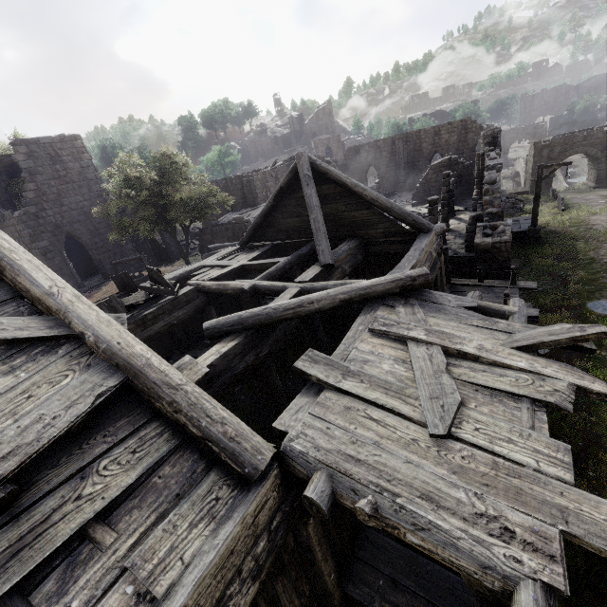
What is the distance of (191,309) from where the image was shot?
984cm

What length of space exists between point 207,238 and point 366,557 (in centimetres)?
2000

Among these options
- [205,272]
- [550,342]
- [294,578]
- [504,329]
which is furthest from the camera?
[205,272]

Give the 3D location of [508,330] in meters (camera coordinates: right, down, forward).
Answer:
(3.48, 0.46, 5.14)

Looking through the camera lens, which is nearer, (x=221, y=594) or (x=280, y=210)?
(x=221, y=594)

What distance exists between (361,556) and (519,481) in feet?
10.4

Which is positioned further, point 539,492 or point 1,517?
point 539,492

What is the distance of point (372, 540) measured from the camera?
5.07 m

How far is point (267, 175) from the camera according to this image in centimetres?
3080

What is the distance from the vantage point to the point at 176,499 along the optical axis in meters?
3.02

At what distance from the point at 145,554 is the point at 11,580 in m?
0.89

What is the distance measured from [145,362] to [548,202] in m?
34.7

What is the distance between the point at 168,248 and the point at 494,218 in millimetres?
26217

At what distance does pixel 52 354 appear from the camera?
351 centimetres

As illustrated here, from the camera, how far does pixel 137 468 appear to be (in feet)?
10.1

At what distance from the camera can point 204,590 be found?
102 inches

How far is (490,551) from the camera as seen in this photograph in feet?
8.54

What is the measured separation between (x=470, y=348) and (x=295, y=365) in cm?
272

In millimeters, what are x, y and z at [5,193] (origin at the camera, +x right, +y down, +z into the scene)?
(-21699, -7969, 22078)

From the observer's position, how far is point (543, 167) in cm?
1698

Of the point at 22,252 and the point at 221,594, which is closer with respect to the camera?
the point at 221,594

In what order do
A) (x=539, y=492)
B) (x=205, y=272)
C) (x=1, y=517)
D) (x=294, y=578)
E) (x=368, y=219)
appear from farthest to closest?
(x=205, y=272), (x=368, y=219), (x=294, y=578), (x=539, y=492), (x=1, y=517)

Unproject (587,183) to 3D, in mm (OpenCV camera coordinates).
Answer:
(31032, -13107, 33156)
